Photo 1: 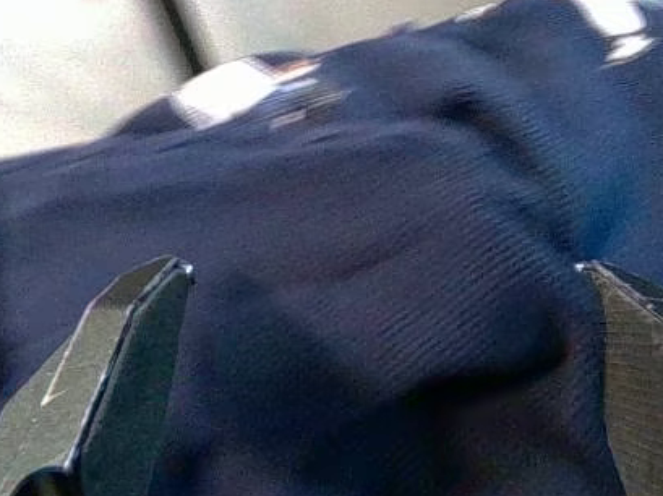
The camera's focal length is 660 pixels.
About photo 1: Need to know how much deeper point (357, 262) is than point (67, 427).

Around 4.2 cm

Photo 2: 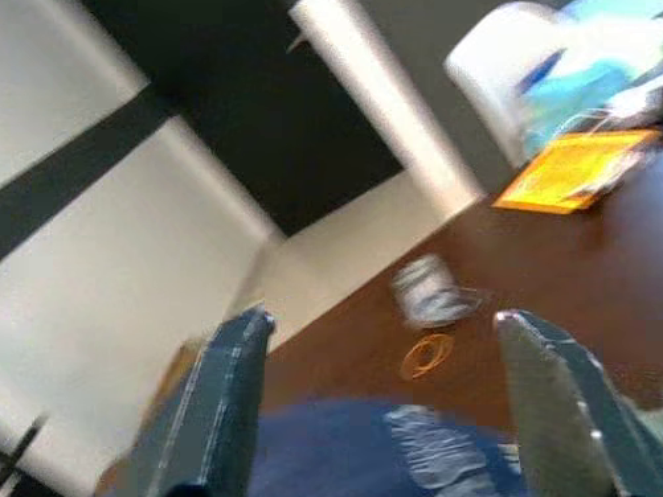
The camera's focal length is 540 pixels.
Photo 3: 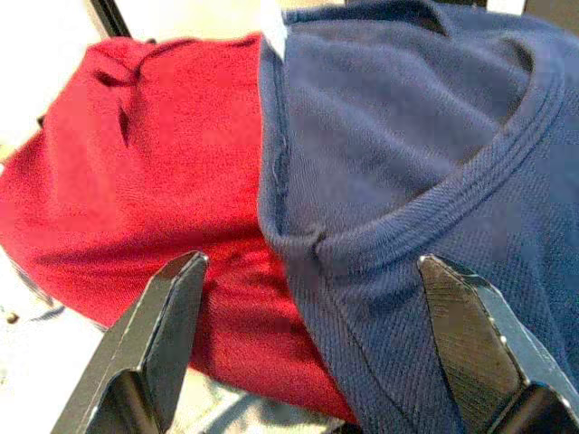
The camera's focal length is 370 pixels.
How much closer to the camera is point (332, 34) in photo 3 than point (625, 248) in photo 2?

30.4 cm

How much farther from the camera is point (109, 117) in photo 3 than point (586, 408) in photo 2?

9.3 cm

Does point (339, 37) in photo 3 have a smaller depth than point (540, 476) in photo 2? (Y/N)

N

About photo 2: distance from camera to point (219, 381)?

Around 8.2 cm

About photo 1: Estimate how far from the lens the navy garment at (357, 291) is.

Around 11.2 cm

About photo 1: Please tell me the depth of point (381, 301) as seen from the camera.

Around 10.9 cm

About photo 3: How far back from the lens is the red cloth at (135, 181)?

Around 13.7 cm

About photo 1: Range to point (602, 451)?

Around 9.8 cm

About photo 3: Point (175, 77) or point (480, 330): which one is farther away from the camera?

Point (175, 77)

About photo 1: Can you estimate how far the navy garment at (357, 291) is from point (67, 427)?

Around 5.3 cm

